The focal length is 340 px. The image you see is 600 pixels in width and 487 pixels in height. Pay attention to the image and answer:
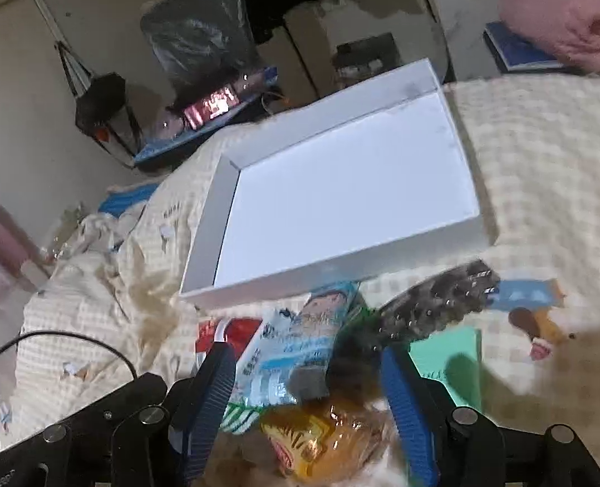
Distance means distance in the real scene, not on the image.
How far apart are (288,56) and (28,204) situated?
1453 mm

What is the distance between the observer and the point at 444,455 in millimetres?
63

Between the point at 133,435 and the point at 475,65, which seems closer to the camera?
the point at 133,435

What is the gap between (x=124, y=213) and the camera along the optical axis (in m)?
0.89

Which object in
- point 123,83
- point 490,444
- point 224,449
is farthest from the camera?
point 123,83

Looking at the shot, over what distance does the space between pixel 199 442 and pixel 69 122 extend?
1.77 metres

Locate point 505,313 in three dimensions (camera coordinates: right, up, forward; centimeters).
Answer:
(11.4, -3.8, 16.3)

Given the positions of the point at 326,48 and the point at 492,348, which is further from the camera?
the point at 326,48

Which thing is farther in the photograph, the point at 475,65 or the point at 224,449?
the point at 475,65

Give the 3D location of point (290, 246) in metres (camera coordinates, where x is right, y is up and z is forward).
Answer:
(-0.009, -0.003, 0.307)

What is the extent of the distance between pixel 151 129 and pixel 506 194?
1890 millimetres

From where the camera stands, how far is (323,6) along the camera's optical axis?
151.1cm

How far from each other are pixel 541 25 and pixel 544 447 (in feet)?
2.23

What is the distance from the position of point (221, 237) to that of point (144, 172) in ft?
2.73

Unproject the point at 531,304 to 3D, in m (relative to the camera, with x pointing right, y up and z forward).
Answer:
(0.129, -0.033, 0.158)

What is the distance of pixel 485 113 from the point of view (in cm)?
25.1

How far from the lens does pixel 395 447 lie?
0.17 m

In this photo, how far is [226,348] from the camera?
0.11 meters

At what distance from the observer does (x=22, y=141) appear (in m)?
1.12

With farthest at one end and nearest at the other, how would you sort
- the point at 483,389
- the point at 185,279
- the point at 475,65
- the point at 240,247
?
1. the point at 475,65
2. the point at 240,247
3. the point at 185,279
4. the point at 483,389

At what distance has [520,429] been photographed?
0.12m

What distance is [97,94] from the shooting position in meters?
1.30
